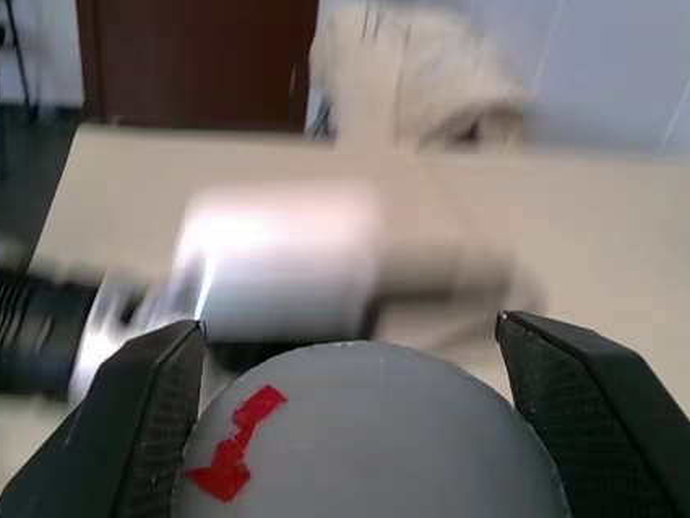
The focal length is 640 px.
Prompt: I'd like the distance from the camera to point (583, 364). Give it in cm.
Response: Its depth is about 7.8 cm.

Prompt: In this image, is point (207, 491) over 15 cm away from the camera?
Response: no

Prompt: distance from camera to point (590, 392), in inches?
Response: Around 3.0 in.

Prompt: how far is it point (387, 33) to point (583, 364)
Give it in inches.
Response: 51.1 in

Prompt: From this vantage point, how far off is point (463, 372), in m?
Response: It's roughly 0.090 m from the lens.

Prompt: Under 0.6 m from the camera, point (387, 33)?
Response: no

